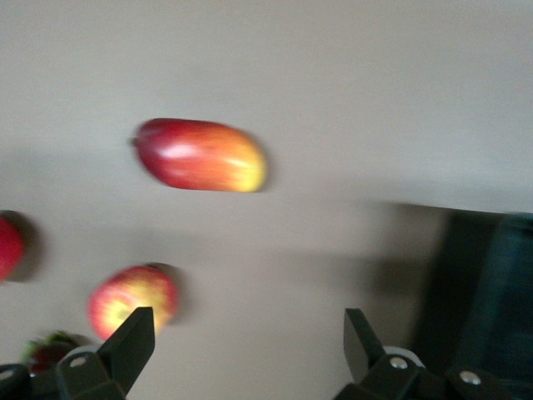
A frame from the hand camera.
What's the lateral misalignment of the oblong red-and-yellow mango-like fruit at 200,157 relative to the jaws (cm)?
4.9 cm left
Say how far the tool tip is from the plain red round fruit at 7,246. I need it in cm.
roughly 29.5 cm
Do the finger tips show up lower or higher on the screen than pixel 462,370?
higher
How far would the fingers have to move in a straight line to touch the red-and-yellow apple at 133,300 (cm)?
roughly 17.0 cm
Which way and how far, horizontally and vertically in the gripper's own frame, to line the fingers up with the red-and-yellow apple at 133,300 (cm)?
11.2 cm left, 3.6 cm down
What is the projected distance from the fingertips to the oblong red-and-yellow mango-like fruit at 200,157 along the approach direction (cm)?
roughly 12.2 cm
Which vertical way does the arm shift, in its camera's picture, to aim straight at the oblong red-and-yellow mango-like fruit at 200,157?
up
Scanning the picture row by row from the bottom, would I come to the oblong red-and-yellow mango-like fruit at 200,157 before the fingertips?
no
